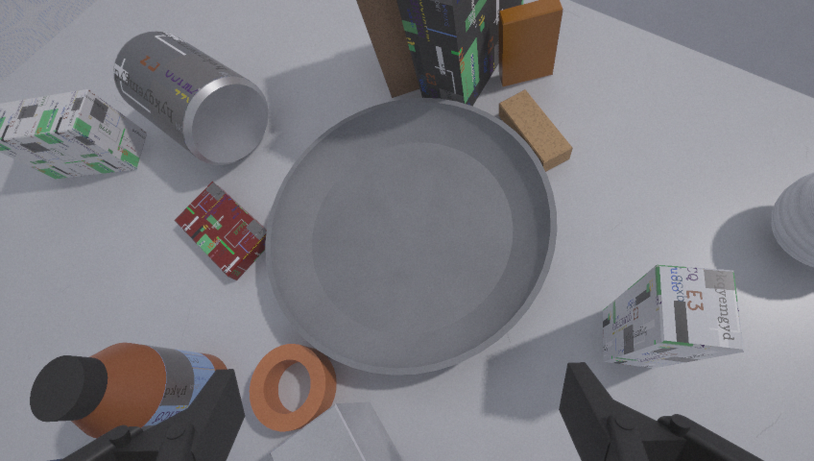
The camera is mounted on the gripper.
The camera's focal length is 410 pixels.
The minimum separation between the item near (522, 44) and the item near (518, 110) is 1.9 cm.
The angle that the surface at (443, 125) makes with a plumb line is 52°.
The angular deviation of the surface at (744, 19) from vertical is 0°.
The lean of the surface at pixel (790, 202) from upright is 15°.
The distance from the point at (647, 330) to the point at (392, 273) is 15.9 cm.
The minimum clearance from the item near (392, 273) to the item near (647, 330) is 3.7 cm.
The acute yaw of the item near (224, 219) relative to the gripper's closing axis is 42°.
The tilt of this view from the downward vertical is 25°.
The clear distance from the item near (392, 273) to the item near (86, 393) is 6.2 cm.
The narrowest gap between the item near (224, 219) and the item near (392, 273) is 1.4 cm.
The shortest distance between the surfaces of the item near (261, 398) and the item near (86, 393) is 2.7 cm.
